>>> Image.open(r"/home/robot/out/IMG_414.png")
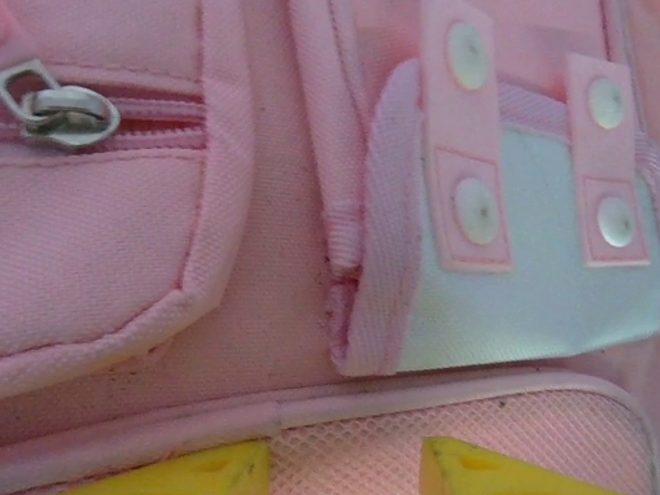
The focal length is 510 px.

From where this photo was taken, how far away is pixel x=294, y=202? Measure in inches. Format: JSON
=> {"result_in": 4}
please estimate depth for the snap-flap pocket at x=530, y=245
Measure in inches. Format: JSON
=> {"result_in": 4}
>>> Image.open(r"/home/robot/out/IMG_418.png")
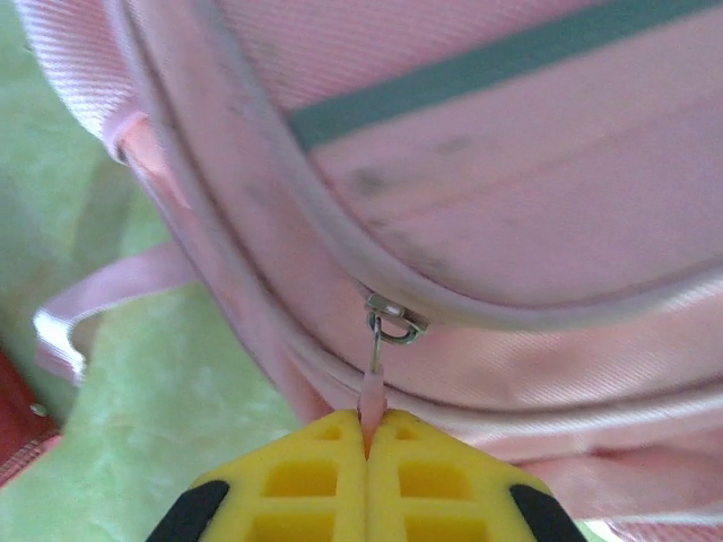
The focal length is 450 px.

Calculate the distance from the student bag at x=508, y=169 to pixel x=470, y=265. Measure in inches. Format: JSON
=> {"result_in": 1}
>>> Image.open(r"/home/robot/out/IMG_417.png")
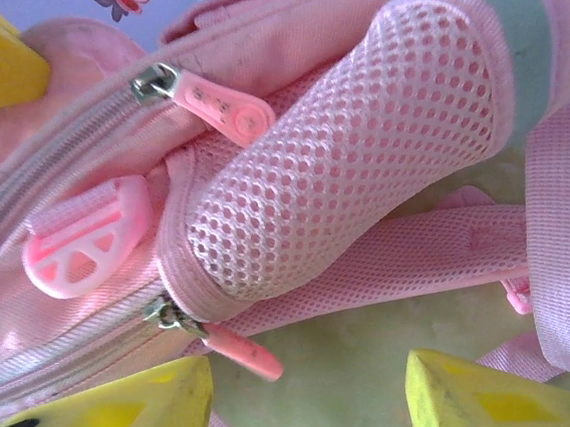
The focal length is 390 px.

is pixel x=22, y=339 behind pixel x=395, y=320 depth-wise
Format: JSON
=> {"result": false}
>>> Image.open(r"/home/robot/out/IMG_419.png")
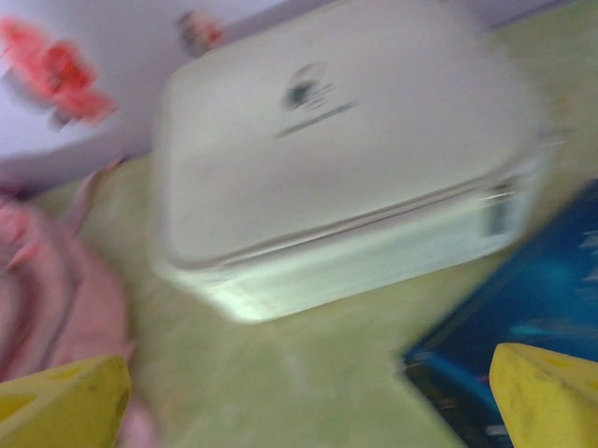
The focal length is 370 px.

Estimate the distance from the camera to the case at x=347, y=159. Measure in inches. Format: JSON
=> {"result_in": 9}
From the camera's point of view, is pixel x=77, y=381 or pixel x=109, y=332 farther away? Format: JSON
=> {"result": "pixel x=109, y=332"}
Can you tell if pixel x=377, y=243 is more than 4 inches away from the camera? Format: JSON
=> {"result": true}
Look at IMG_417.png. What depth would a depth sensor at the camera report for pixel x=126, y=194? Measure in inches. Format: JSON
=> {"result_in": 4}
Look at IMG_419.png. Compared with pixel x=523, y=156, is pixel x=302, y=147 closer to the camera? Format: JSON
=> {"result": false}
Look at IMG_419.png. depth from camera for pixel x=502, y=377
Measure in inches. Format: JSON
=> {"result_in": 3}
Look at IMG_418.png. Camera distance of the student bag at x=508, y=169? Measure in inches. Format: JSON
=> {"result_in": 4}
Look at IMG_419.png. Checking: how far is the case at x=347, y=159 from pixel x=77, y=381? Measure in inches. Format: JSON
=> {"result_in": 7}
